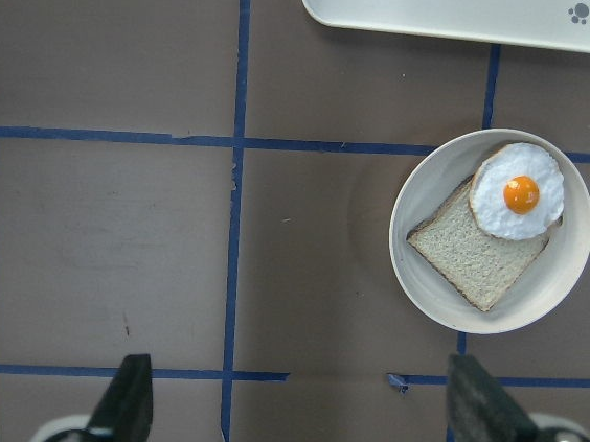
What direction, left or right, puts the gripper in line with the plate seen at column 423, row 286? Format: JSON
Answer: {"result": "right"}
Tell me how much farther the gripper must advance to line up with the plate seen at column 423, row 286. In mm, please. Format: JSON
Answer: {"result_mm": 317}
